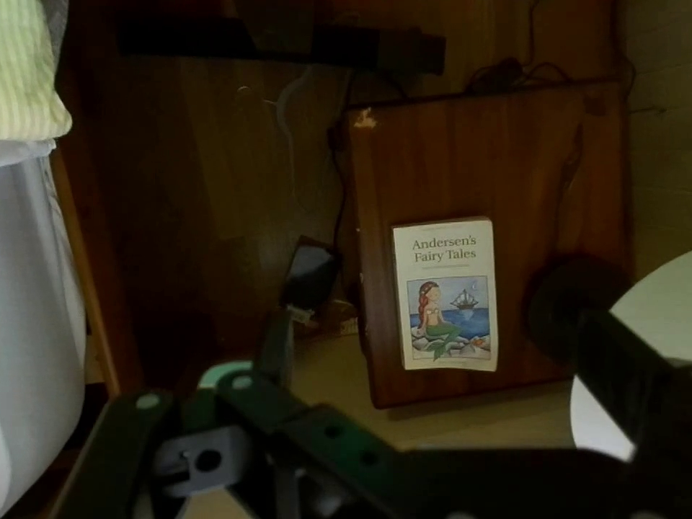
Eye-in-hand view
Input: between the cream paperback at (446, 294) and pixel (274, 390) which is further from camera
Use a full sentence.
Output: Measured from the camera, the farther of the cream paperback at (446, 294) and pixel (274, 390) is the cream paperback at (446, 294).
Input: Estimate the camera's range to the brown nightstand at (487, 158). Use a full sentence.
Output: The brown nightstand at (487, 158) is at a depth of 0.70 m.
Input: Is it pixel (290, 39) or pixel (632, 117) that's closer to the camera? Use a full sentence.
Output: Weighing pixel (290, 39) against pixel (632, 117) for camera distance, the nearer is pixel (290, 39).
